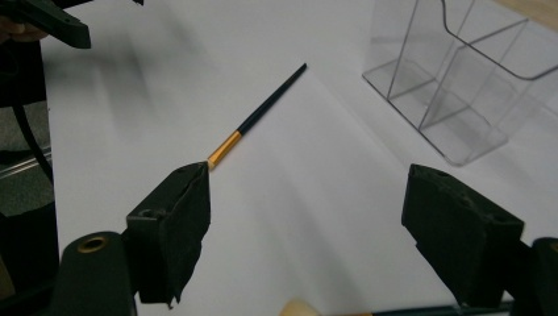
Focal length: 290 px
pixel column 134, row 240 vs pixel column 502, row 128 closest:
Pixel column 134, row 240
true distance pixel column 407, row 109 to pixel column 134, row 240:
235 mm
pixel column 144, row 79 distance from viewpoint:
317 mm
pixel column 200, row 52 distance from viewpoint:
336 mm
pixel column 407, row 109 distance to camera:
242 mm
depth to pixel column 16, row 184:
1010 mm
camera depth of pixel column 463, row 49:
168 mm
